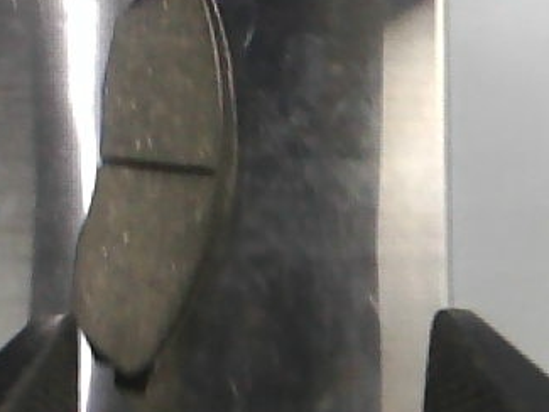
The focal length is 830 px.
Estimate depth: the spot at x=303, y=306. 22.3 centimetres
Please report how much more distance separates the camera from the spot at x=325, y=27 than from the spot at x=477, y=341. 11.9 centimetres
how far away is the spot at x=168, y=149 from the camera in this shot 21.4 centimetres
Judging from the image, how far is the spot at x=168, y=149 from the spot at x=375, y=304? 6.8 centimetres
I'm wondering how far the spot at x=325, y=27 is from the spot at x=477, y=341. 13.5 centimetres
